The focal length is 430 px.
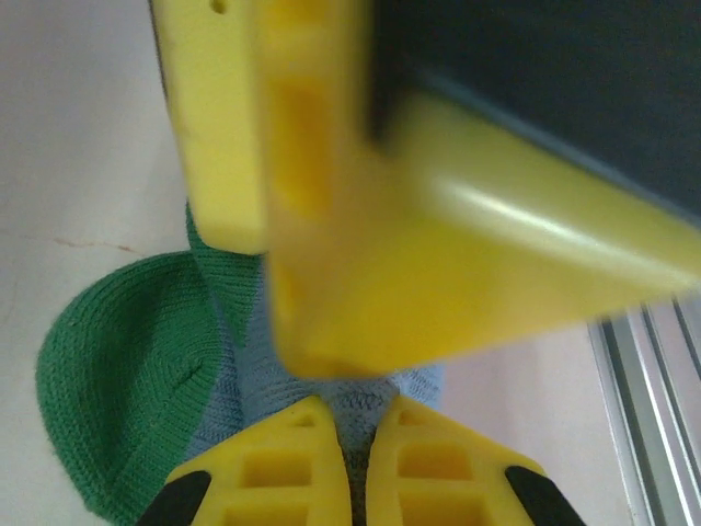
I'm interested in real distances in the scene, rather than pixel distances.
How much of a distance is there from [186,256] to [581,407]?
16.3 cm

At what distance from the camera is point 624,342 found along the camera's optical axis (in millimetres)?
209

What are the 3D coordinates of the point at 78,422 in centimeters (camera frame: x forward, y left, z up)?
(9.2, 5.9, -3.4)

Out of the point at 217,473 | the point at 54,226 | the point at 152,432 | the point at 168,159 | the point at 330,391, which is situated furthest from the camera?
the point at 168,159

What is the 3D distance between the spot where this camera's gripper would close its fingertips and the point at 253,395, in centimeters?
2.4

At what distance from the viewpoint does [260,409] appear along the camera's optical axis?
0.094 m

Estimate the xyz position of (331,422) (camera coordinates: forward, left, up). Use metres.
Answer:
(0.079, 0.004, -0.029)

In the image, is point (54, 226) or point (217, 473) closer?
point (217, 473)

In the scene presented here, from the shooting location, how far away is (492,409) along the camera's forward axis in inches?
6.24

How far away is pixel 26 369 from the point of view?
10.9 cm

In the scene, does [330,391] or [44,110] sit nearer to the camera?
[330,391]

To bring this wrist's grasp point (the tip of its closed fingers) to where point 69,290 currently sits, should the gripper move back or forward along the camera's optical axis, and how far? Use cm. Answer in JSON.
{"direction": "forward", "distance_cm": 2.7}

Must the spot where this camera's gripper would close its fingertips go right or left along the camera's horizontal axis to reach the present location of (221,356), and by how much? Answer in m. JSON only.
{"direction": "left", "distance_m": 0.036}

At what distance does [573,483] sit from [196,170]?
0.168 metres

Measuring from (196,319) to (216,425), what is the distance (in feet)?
0.101

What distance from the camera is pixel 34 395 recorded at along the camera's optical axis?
10.7 centimetres

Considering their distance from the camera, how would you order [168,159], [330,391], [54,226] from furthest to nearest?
1. [168,159]
2. [54,226]
3. [330,391]

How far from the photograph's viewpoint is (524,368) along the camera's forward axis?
173mm

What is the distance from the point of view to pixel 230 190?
8.7cm

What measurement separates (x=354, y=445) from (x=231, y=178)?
55 millimetres

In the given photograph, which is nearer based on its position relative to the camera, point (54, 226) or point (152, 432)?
point (152, 432)

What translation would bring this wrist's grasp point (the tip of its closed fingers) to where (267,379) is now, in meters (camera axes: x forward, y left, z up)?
(0.001, 0.020, 0.009)

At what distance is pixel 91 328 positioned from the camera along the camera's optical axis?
98 mm

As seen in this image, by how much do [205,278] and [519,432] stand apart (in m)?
0.125

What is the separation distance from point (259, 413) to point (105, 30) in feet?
0.522

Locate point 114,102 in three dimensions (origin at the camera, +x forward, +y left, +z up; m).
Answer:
(0.152, 0.084, 0.057)

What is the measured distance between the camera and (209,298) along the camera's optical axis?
4.91 inches
